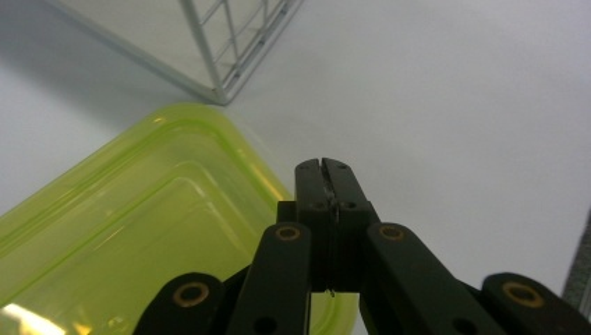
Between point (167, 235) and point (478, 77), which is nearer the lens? point (167, 235)
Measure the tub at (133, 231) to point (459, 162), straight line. about 0.183m
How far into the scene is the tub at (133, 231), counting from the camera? about 0.155m
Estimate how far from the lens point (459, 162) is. about 0.174m
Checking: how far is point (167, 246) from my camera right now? about 0.155m
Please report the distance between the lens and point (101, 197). about 0.159m
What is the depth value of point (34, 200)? about 0.157m
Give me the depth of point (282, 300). about 0.052m
